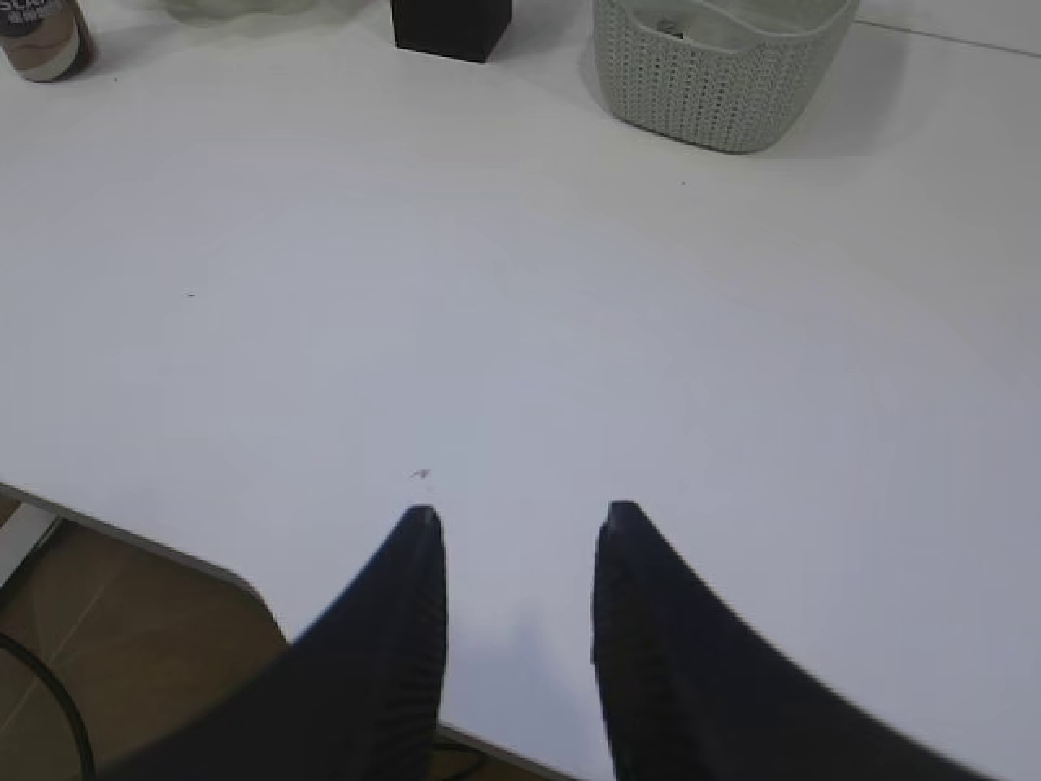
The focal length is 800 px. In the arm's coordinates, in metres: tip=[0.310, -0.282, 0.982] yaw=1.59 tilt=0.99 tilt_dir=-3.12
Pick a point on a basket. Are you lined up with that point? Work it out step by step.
Basket: pixel (718, 74)
Where the gripper would land if lowered straight down: (503, 730)
Gap right in the picture ≈ 0.128 m
Gap up in the picture ≈ 0.351 m
Picture right, in the arm's axes = (cos(yaw), sin(yaw)) = (cos(1.59), sin(1.59)) = (-0.019, 1.000)
Picture up, in the arm's axes = (-sin(yaw), cos(yaw)) = (-1.000, -0.019)
Move = gap right · picture right + gap up · picture up = 0.128 · (-0.019, 1.000) + 0.351 · (-1.000, -0.019) = (-0.353, 0.121) m
Target = tip + move = (0.310, -0.282) + (-0.353, 0.121) = (-0.043, -0.161) m
Distance to move = √((-0.353)² + 0.121²) = 0.373 m
Lined up (within 0.02 m)? 0.373 ≥ 0.02, so no
